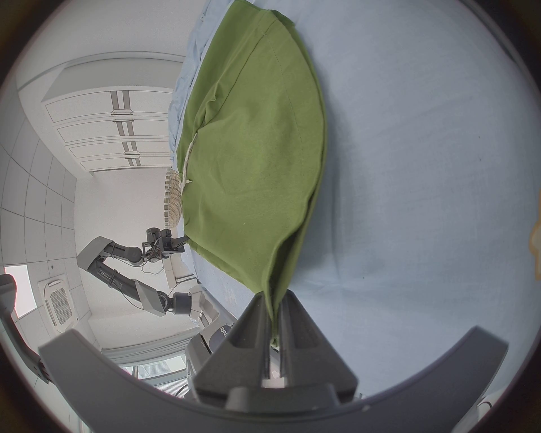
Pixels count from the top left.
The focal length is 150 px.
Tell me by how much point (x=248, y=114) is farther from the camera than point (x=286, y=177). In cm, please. 2.1 cm
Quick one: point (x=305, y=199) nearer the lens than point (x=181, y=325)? yes
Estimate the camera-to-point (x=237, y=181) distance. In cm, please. 13.8 cm
